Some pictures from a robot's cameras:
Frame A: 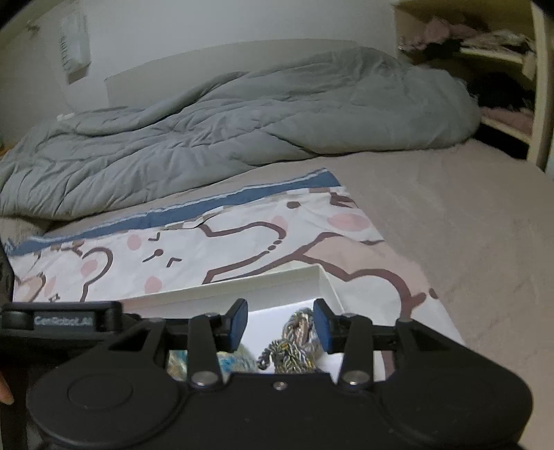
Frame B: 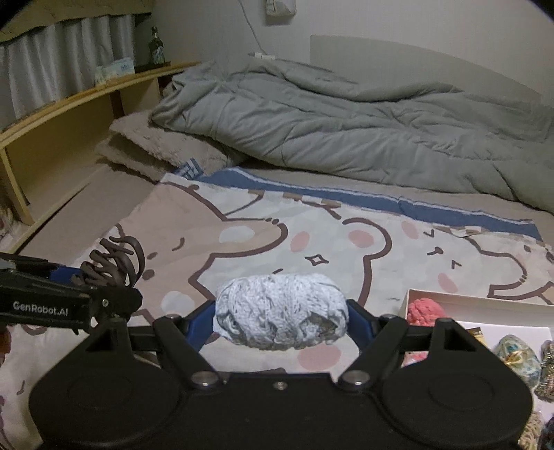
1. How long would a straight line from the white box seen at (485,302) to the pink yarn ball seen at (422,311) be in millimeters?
The actual distance between the white box seen at (485,302) and the pink yarn ball seen at (422,311) is close to 116 mm.
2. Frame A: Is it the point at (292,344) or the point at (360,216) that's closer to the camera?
When the point at (292,344) and the point at (360,216) are compared by distance to the camera, the closer is the point at (292,344).
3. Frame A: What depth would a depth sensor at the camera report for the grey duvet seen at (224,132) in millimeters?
The camera is separated from the grey duvet seen at (224,132) by 612 mm.
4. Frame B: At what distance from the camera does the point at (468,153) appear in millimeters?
Seen from the camera, the point at (468,153) lies at a depth of 547 mm.
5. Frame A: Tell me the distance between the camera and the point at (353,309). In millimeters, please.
The distance between the camera and the point at (353,309) comes out to 250 mm.
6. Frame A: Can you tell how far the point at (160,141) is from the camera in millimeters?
The point at (160,141) appears at a camera distance of 675 mm.
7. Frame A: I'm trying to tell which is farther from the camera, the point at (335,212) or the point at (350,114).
Looking at the point at (335,212) and the point at (350,114), the one further back is the point at (350,114).
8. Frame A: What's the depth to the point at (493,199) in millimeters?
In camera coordinates, the point at (493,199) has a depth of 410 mm.
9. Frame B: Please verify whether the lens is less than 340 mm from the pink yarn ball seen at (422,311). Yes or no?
Yes
